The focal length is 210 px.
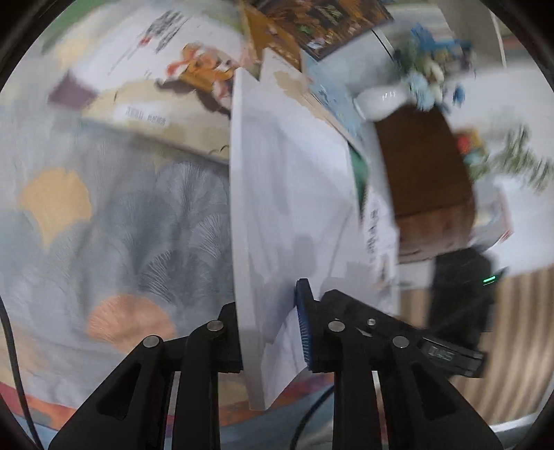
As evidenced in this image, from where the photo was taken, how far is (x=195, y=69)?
0.139 meters

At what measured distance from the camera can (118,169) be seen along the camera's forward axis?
104 millimetres

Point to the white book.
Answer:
(277, 208)

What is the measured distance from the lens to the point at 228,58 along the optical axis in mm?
165

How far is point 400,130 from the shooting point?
486 mm

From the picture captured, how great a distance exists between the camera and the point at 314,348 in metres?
0.071

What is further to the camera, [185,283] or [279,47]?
[279,47]

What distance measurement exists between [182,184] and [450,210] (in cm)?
54.9

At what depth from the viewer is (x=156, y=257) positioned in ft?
0.380

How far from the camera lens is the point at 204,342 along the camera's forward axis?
0.066 m

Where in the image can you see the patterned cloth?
(104, 225)

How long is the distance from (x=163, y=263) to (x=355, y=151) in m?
0.307

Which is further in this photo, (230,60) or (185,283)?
(230,60)

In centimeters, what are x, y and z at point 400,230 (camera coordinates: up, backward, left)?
(0.0, -56.5, -37.9)

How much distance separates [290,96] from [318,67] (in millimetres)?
285

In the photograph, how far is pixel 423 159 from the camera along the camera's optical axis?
0.428 m

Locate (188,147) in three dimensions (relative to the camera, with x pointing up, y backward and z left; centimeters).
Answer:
(5.9, -13.5, 6.1)

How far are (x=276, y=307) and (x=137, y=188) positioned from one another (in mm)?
114

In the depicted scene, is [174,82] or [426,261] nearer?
[174,82]
